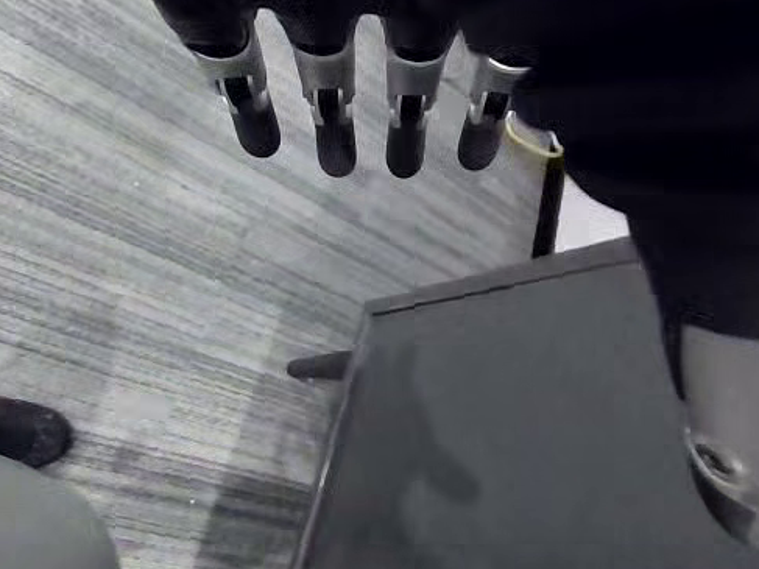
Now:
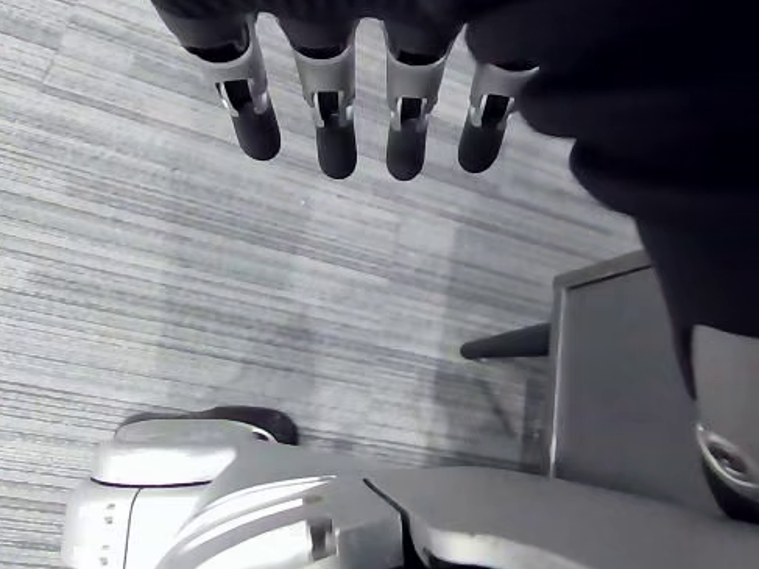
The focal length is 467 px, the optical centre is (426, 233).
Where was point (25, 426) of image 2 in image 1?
out of view
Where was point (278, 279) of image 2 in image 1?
[87, 261]
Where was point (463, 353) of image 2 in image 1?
[289, 370]
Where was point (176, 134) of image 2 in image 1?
out of view
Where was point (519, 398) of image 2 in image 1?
hidden
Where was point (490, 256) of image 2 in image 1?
[340, 274]
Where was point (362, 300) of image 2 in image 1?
[185, 298]
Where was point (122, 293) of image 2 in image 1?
out of view
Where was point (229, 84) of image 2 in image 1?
on the gripper
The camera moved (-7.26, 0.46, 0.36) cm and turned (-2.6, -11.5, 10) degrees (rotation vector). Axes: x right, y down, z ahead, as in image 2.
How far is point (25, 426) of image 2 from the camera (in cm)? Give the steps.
Same point in image 1: out of view, so can't triangulate
Estimated depth ≈ 46.5 cm
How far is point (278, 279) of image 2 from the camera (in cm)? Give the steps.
Same point in image 1: (87, 261)
Lens distortion: small
Without the rotation = (87, 261) rotated by (2.6, 11.5, -10) degrees = (221, 282)
Parallax in x = 221 − 278 = -57 px
Pixels from centre = 221 − 426 = -205 px
Depth = (focal length × move right − pixels from centre × move ahead) ÷ parallax = (467 × (-7.26) − (-205) × 0.36) ÷ (-57) = (-3390.42 − (-73.8)) ÷ (-57) = -3316.62 ÷ (-57) = 58.2 cm
